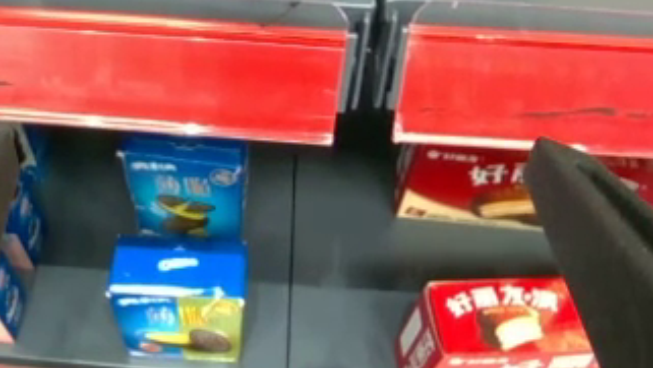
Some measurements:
Q: If I'm looking through this camera, how far away is point (456, 15)?
(A) 0.11 m
(B) 0.40 m
(C) 0.76 m
(D) 0.22 m
A: D
Q: Hey, which is nearer the camera, point (619, 348) or point (287, 279)?
(A) point (619, 348)
(B) point (287, 279)
A: A
Q: What's the additional depth of point (552, 104) compared with point (595, 273)?
(A) 0.12 m
(B) 0.30 m
(C) 0.19 m
A: A
Q: How much more depth does point (312, 326) have than point (320, 35)?
(A) 0.82 m
(B) 0.18 m
(C) 0.39 m
A: C
